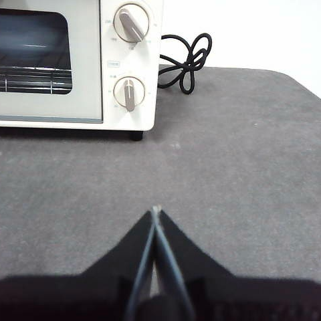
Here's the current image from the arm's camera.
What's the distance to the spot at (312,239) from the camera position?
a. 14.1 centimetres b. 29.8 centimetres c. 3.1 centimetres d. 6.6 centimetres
b.
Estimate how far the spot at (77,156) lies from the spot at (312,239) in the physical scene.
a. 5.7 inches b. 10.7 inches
b.
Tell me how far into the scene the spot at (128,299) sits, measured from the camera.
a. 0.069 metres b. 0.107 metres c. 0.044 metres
a.
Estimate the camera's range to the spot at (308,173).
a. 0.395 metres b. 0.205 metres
a.
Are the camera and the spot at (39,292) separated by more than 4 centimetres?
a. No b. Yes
b.
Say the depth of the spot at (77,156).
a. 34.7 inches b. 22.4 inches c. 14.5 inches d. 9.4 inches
c.
